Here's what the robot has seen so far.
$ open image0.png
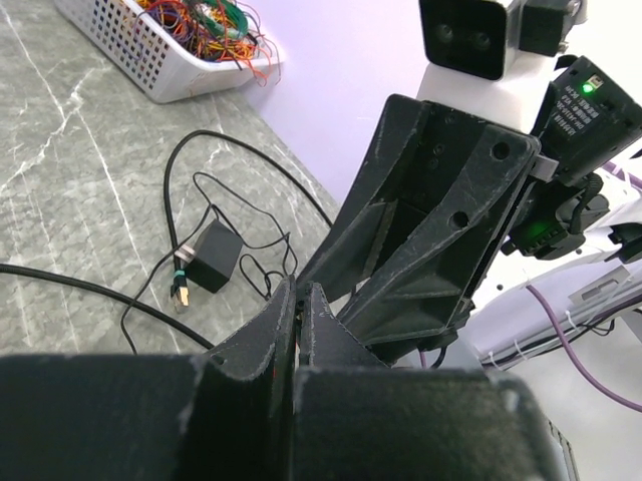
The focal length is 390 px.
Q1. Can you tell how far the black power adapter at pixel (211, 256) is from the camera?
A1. Roughly 16.1 inches from the viewpoint.

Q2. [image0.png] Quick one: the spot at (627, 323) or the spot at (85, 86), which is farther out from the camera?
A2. Probably the spot at (627, 323).

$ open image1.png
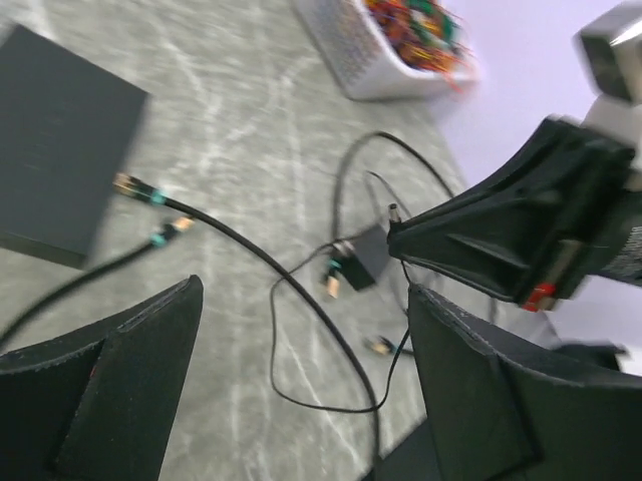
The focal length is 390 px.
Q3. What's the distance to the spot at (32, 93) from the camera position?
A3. Looks like 10.5 inches.

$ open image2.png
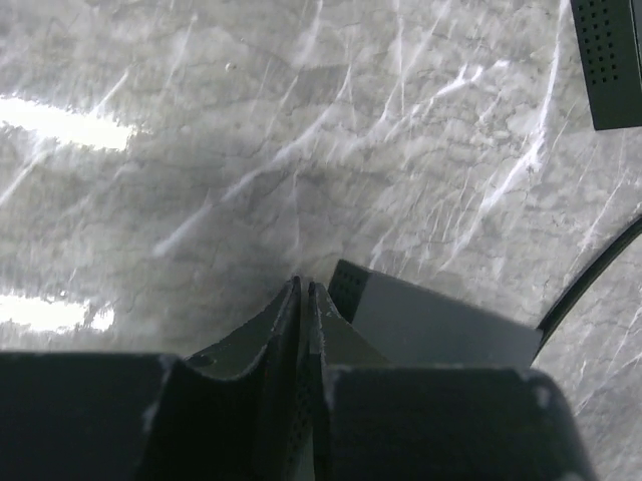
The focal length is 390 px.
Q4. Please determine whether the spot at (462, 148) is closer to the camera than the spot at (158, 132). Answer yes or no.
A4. no

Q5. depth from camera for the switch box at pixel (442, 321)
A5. Somewhere near 6.3 inches.

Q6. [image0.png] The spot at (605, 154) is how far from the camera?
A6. The spot at (605, 154) sits about 8.5 inches away.

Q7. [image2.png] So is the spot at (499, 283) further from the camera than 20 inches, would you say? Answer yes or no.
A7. no

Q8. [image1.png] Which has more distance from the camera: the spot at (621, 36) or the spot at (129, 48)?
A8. It would be the spot at (129, 48).

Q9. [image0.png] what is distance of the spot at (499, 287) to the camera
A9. 18.1 inches, roughly.

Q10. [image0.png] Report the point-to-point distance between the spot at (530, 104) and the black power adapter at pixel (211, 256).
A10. About 12.7 inches apart.

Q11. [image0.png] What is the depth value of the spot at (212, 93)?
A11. It's roughly 27.4 inches from the lens.

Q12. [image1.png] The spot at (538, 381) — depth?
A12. Roughly 2.4 inches from the viewpoint.

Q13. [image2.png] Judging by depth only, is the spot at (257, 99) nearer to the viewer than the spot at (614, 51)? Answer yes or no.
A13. yes

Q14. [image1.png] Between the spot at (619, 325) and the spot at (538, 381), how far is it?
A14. I'd say 29.9 inches.

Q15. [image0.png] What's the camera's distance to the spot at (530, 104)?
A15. I'd say 6.8 inches.

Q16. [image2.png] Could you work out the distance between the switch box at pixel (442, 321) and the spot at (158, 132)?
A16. It comes to 5.0 inches.

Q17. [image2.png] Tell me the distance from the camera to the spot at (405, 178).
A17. Depth: 6.5 inches.

